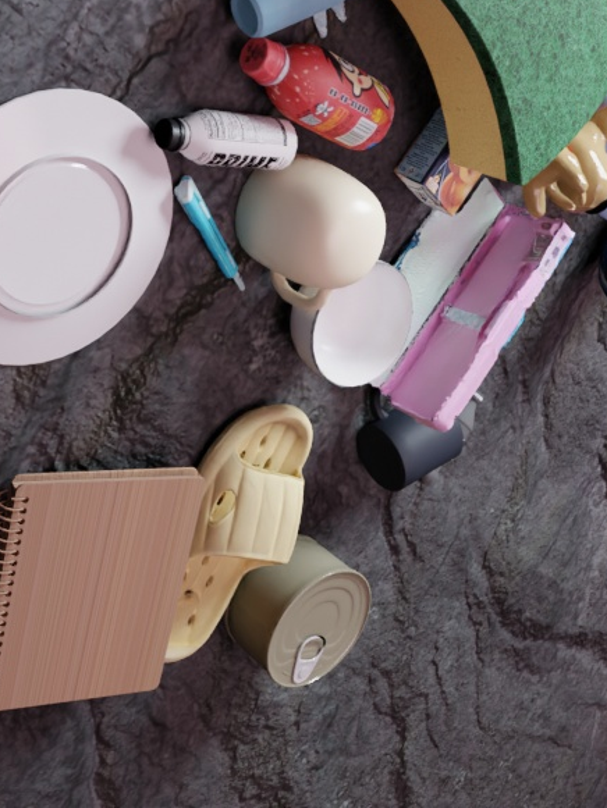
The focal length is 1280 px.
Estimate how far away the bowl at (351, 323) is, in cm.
110.4
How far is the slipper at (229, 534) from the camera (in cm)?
112.5
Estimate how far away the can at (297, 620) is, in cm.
122.6
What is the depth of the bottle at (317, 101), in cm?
98.0
